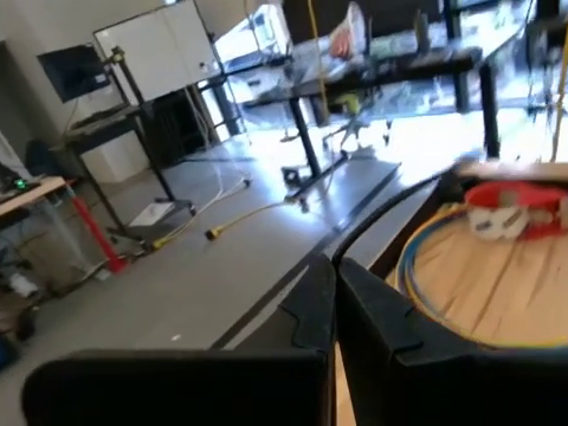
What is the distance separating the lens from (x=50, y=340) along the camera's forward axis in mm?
2301

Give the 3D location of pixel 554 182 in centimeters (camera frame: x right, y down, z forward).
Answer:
(44.9, -5.0, 62.1)

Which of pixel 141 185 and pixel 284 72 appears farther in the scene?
pixel 141 185

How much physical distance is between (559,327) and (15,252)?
11.098 feet

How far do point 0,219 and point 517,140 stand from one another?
11.627 ft

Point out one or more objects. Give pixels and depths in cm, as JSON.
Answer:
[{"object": "red tape dispenser", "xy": [517, 210], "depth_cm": 52.5}]

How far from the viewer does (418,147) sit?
10.261 ft

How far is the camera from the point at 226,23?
410.5cm

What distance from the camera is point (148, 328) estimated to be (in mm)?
2078

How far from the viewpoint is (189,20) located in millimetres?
4117

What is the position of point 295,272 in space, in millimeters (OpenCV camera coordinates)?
(62, 329, 2107)

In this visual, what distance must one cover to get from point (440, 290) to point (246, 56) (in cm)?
409.8

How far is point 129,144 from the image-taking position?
4.291m

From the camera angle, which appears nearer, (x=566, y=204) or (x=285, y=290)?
(x=566, y=204)

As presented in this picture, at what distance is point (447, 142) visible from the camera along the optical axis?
303.1cm

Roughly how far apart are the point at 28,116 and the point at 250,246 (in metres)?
2.530

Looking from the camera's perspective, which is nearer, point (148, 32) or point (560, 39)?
point (560, 39)

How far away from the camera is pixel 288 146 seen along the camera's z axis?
420.0 cm
